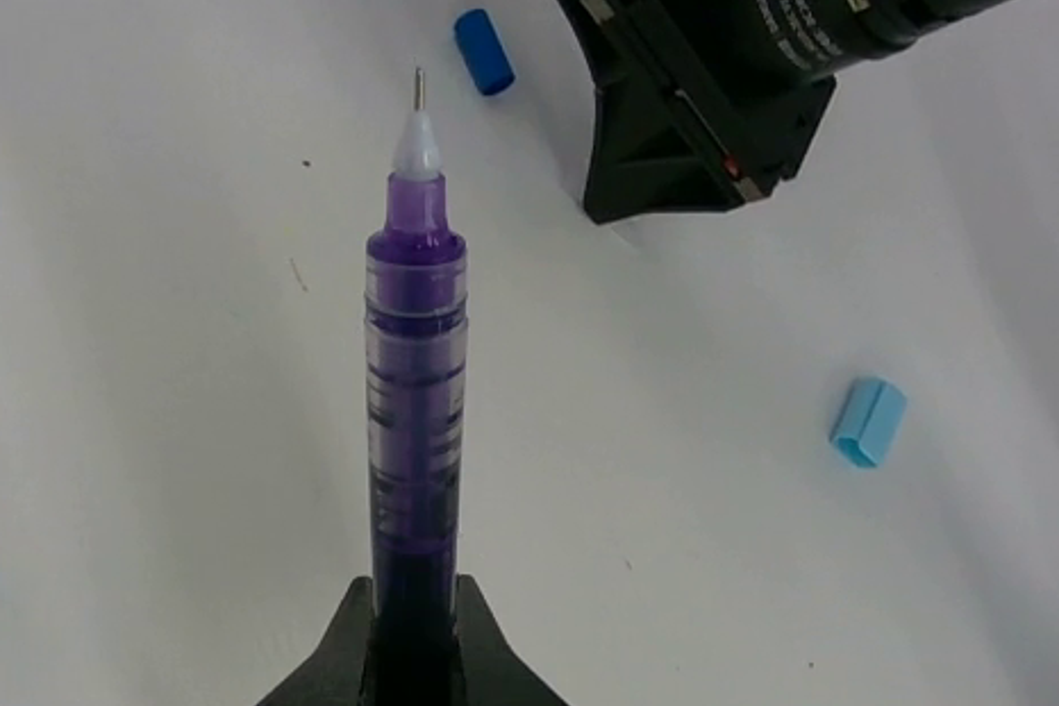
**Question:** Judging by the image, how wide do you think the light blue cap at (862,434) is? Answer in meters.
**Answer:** ~0.025 m

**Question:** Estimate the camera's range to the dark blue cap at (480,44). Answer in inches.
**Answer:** ~14.2 in

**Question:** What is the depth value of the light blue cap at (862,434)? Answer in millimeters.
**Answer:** ~393 mm

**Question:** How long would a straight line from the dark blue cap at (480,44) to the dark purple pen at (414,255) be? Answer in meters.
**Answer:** ~0.322 m

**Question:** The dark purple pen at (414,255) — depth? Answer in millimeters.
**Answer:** ~80 mm

